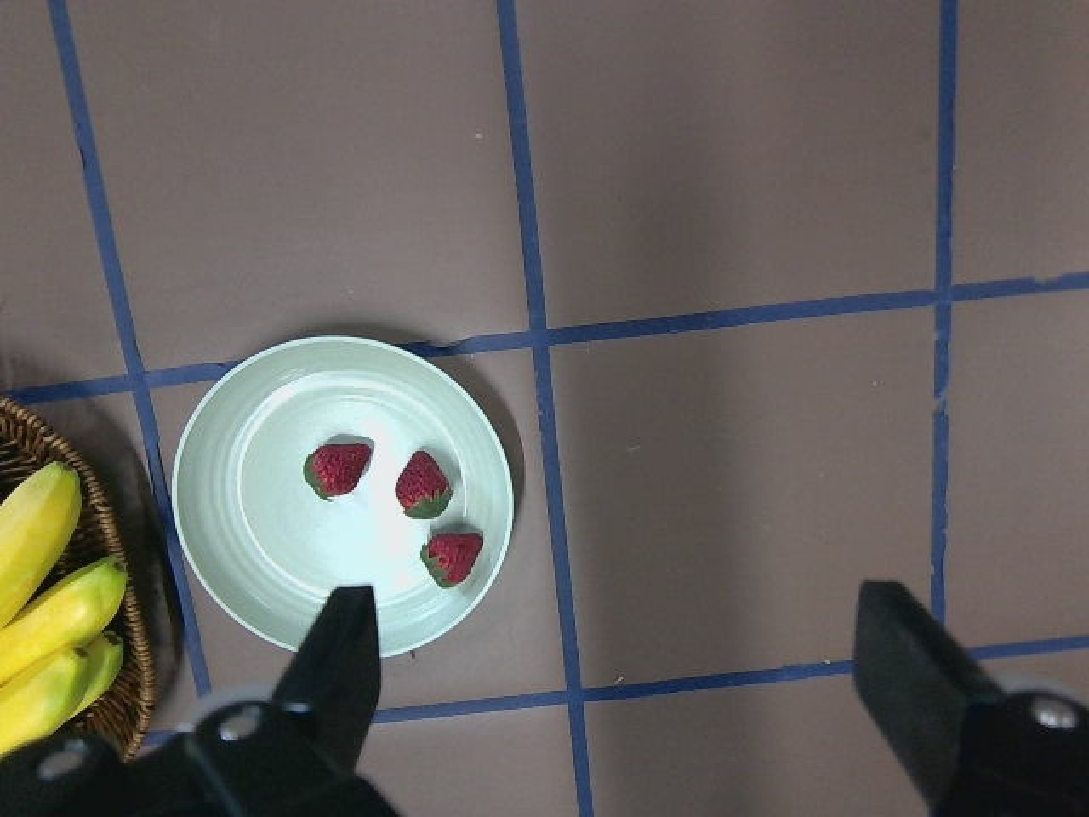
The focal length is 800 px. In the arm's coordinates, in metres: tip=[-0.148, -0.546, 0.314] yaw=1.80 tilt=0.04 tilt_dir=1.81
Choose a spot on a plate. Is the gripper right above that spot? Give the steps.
Plate: pixel (269, 545)
Spot straight below the gripper: (570, 364)
Gap right in the picture ≈ -0.179 m
Gap up in the picture ≈ -0.103 m
Picture right, in the arm's axes = (cos(yaw), sin(yaw)) = (cos(1.80), sin(1.80)) = (-0.227, 0.974)
Picture up, in the arm's axes = (-sin(yaw), cos(yaw)) = (-0.974, -0.227)
Move = gap right × picture right + gap up × picture up = -0.179 × (-0.227, 0.974) + (-0.103) × (-0.974, -0.227) = (0.141, -0.151) m
Target = tip + move = (-0.148, -0.546) + (0.141, -0.151) = (-0.007, -0.697) m
Length of the move = √(0.141² + (-0.151)²) = 0.207 m
Lined up (within 0.02 m)? 0.207 ≥ 0.02, so no
